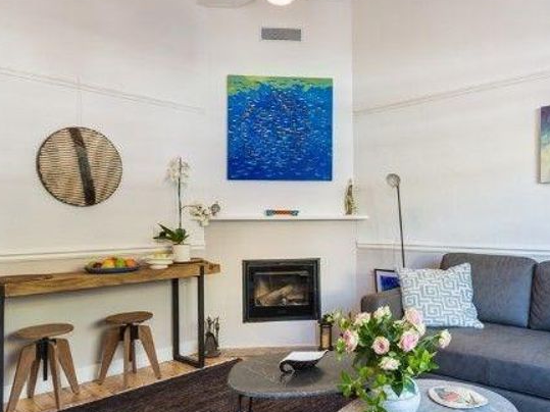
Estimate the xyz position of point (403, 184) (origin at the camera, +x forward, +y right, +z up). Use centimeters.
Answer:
(404, 119, 20)

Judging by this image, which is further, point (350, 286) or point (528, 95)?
point (350, 286)

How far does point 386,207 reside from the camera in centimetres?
418

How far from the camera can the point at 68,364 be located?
325 centimetres

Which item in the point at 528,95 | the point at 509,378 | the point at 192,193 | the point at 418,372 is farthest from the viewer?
the point at 192,193

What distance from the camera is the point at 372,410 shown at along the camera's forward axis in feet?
5.53

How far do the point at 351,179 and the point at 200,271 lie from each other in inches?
66.3

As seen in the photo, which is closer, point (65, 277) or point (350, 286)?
point (65, 277)

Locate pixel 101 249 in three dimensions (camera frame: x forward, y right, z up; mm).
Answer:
(3784, -1317, -346)

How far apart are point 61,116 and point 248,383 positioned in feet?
8.31

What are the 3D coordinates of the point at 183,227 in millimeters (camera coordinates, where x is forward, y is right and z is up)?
(4237, -786, -204)

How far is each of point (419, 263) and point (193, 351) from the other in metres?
2.18

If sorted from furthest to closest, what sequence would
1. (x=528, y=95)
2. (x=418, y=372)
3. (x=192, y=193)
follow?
(x=192, y=193)
(x=528, y=95)
(x=418, y=372)

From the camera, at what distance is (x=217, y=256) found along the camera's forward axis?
437 cm

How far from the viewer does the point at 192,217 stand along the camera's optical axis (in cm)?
426

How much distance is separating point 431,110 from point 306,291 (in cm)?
204

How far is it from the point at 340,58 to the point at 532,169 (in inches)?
85.4

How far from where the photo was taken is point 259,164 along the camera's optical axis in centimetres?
440

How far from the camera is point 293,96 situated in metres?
4.41

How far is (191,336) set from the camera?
13.9 ft

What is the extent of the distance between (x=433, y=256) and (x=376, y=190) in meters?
0.86

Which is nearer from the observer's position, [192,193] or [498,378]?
[498,378]

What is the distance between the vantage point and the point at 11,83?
3.45 meters
